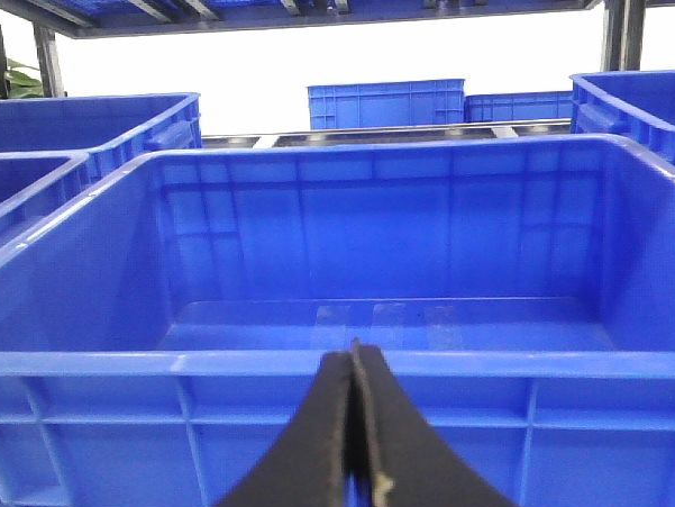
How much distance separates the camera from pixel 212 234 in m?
0.540

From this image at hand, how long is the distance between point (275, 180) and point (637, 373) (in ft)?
1.206

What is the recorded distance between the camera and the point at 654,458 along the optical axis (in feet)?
0.733

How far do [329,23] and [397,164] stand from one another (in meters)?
1.730

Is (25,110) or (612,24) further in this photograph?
(612,24)

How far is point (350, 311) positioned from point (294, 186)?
0.444 feet

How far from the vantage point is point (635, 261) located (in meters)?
0.427

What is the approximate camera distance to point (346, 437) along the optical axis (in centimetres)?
8.4

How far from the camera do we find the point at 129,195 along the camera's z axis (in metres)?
0.466

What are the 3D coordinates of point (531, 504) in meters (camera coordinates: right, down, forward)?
(0.083, 0.106, 0.239)

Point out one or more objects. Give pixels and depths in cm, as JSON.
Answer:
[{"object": "box", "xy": [266, 392], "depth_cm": 22.5}]

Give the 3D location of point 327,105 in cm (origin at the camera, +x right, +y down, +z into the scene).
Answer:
(-2.8, -41.4, 153.3)

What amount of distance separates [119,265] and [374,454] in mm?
411

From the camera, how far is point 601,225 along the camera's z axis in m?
0.489

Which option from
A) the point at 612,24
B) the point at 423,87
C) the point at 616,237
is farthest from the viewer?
the point at 612,24

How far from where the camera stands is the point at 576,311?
1.702 ft

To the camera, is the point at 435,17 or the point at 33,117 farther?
the point at 435,17

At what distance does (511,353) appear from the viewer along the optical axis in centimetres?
21.6
